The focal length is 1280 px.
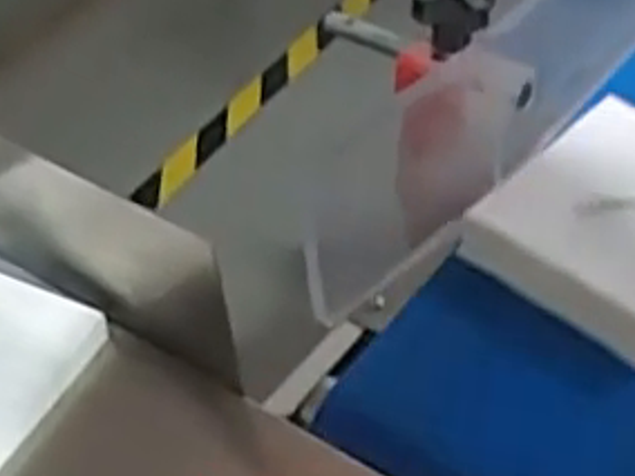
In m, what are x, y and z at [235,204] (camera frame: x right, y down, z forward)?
(-0.122, -0.051, 1.953)

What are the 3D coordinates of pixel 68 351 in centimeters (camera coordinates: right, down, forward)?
(-11.4, 5.2, 60.6)

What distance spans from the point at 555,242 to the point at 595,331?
49 mm

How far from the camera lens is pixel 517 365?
0.578 metres

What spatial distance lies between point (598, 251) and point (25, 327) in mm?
274

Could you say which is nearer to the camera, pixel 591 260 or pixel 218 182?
pixel 591 260

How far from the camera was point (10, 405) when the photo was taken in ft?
1.952

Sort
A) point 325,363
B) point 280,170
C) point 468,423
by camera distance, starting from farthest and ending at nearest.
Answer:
1. point 280,170
2. point 325,363
3. point 468,423

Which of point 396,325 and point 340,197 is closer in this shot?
point 396,325

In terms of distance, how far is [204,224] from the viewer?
6.423 ft

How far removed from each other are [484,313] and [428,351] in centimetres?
4.0

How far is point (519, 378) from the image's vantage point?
573 millimetres

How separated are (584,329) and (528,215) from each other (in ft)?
0.211

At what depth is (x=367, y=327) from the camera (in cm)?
62.6

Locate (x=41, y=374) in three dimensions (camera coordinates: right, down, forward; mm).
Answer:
(-126, 62, 602)

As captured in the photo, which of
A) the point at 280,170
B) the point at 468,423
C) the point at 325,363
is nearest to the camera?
the point at 468,423

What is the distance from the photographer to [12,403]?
59.6 centimetres

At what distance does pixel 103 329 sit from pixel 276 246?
4.477ft

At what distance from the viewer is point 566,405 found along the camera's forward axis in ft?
1.869

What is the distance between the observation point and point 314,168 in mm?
1934

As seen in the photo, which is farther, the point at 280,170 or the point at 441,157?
the point at 280,170

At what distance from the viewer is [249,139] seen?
1.927 m

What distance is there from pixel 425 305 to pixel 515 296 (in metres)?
0.043
